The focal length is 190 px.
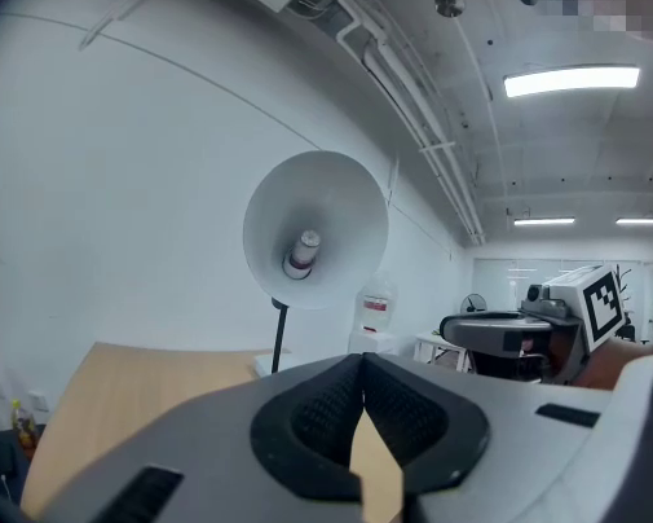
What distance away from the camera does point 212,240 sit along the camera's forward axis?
36.77 inches

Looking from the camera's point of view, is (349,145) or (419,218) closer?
(349,145)

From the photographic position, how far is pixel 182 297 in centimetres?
84.7

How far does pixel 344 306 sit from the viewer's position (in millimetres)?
1558

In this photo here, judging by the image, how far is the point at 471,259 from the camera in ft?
13.640

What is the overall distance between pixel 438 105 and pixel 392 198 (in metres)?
1.219

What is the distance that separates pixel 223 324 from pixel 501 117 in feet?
12.767

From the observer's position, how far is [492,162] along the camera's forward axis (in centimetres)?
257.6

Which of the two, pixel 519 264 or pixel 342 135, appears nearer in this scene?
pixel 342 135

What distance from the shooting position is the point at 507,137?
1947 millimetres

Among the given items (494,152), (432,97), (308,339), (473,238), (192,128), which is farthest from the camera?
(473,238)

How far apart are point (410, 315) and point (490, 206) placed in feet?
12.360

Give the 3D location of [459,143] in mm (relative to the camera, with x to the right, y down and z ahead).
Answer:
(2104, -1943, 2393)

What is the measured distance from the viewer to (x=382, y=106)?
1822mm

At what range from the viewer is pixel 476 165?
9.162 feet

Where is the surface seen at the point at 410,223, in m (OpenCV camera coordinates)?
(1.042, -0.479, 2.252)

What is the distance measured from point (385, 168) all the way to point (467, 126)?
1876 mm
